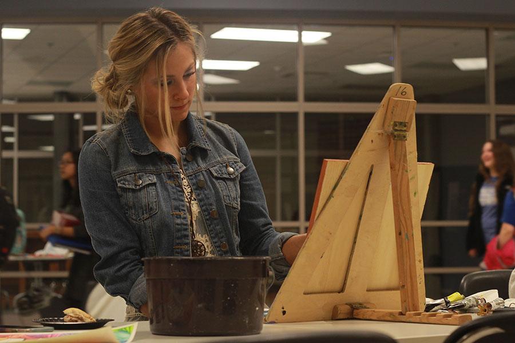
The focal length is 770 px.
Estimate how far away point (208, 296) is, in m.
1.233
